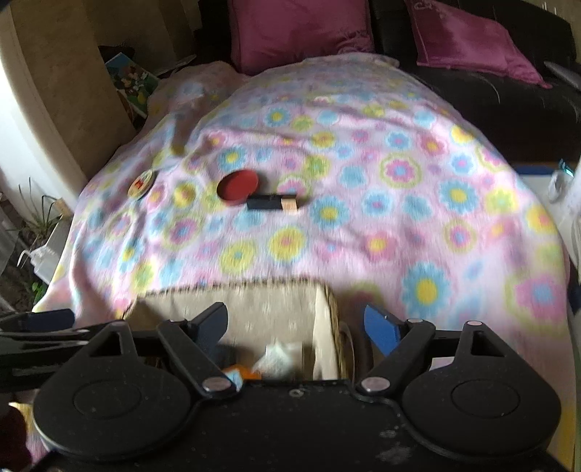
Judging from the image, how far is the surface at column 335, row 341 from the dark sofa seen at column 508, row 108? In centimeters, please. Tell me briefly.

My estimate is 103.6 cm.

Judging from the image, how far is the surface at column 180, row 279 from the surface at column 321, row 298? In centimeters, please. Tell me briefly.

My estimate is 19.8 cm.

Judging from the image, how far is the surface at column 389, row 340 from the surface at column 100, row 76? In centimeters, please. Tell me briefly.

My estimate is 100.7 cm.

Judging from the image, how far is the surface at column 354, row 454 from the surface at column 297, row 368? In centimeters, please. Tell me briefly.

My estimate is 21.5 cm.

